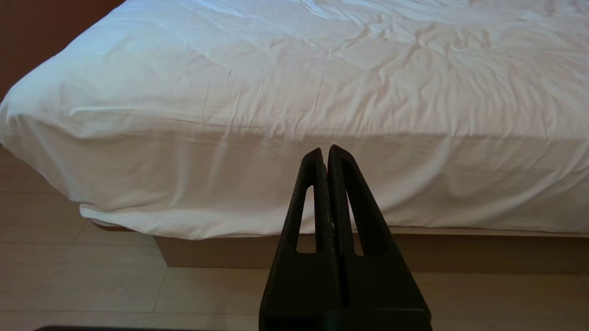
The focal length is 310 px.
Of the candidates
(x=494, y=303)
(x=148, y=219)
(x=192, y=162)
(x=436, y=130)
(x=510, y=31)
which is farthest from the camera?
(x=494, y=303)

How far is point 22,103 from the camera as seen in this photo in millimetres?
538

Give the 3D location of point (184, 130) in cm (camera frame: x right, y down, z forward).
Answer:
(-18.3, -5.7, 52.6)

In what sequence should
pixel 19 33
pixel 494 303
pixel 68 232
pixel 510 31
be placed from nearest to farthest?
pixel 510 31, pixel 494 303, pixel 68 232, pixel 19 33

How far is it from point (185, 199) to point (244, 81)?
0.26 m

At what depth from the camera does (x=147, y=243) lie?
3.275 ft

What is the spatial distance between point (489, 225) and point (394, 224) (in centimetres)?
19.5

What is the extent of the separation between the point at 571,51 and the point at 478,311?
70.5 centimetres

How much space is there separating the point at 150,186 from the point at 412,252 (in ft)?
2.31

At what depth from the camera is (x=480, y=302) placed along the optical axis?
90.1 centimetres

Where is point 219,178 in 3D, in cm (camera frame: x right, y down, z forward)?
(-14.2, 2.5, 58.7)

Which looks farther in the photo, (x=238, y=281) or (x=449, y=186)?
(x=238, y=281)

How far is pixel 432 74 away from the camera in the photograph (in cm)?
60.7

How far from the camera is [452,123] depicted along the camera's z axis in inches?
20.95

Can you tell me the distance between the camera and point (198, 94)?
539mm

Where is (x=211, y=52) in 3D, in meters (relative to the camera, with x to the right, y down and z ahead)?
(-0.168, -0.227, 0.637)

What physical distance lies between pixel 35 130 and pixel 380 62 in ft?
2.12

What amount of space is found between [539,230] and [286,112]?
57.4 centimetres

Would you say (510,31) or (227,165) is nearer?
(227,165)

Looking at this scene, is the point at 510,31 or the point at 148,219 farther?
the point at 510,31

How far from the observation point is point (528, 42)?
2.473 ft

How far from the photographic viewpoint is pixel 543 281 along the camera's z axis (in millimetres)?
941

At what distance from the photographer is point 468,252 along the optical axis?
888 mm
